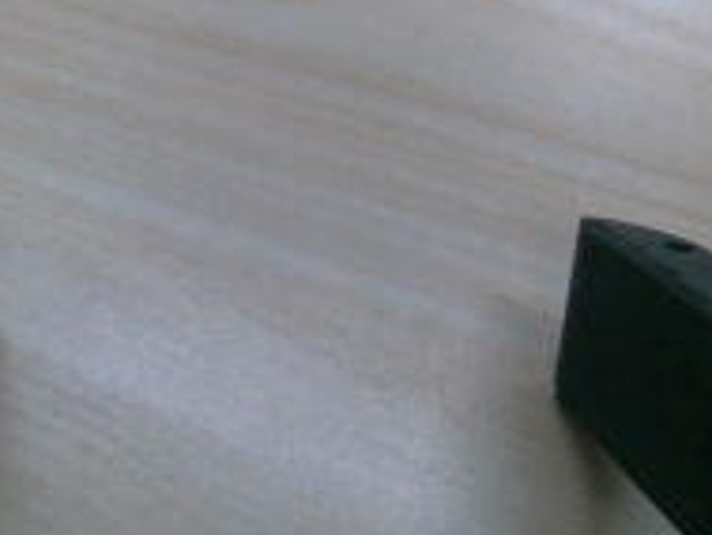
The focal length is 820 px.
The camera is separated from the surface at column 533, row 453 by 4.3 in.
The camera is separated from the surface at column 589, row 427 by 4.1 in.
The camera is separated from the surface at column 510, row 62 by 5.4 in.
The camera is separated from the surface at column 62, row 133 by 4.6 in.
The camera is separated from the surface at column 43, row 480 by 3.8 in.
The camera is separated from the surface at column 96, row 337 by 4.2 in.
